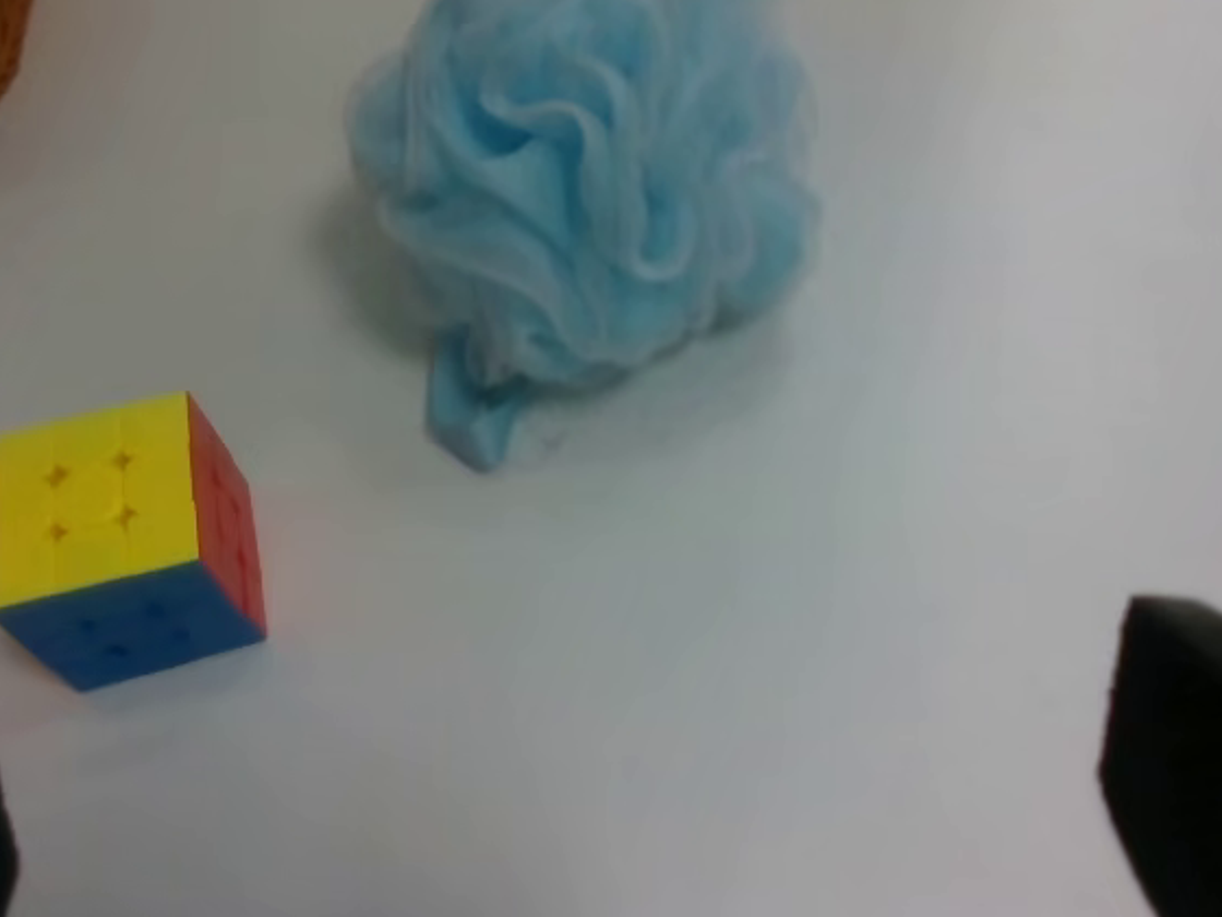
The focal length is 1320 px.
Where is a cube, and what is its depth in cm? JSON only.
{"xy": [121, 522], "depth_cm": 30.4}
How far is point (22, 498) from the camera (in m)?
0.309
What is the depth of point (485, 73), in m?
0.309
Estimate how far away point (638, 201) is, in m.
0.316
